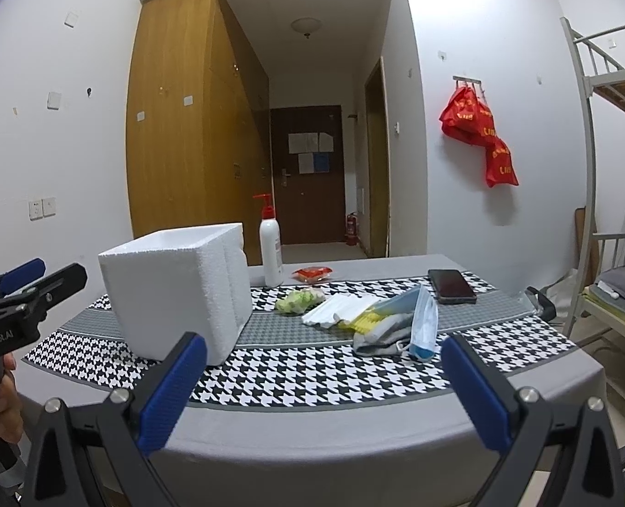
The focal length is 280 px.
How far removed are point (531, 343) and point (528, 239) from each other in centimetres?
165.0

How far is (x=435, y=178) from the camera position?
4.638 feet

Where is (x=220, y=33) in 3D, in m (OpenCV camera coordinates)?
(-0.687, -1.594, 1.496)

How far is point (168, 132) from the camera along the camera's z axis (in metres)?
1.454

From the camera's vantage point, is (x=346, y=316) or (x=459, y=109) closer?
(x=346, y=316)

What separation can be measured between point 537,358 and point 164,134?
191.5cm

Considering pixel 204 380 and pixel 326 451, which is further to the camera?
pixel 204 380

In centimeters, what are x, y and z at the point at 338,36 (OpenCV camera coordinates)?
(25.5, -234.9, 237.8)

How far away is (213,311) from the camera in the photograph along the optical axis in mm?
322

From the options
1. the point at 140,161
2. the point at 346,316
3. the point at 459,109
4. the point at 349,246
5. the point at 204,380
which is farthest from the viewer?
the point at 349,246

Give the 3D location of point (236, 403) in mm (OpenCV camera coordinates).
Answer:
(-85, 166, 273)

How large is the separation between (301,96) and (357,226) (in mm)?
2119

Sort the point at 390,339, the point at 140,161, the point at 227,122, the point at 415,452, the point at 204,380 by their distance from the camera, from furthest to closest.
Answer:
the point at 227,122 > the point at 140,161 > the point at 390,339 > the point at 204,380 > the point at 415,452

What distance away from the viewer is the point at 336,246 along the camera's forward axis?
399.9cm

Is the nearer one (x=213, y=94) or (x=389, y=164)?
(x=213, y=94)

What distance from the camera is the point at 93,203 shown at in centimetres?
120.4

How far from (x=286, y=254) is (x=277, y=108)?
2.147 metres

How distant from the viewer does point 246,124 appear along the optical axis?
2507 mm

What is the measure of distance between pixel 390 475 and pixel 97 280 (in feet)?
5.373

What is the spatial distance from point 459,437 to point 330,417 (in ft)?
0.433

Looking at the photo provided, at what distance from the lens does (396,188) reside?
2.018 m

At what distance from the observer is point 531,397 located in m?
0.056

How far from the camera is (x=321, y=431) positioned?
23.2cm
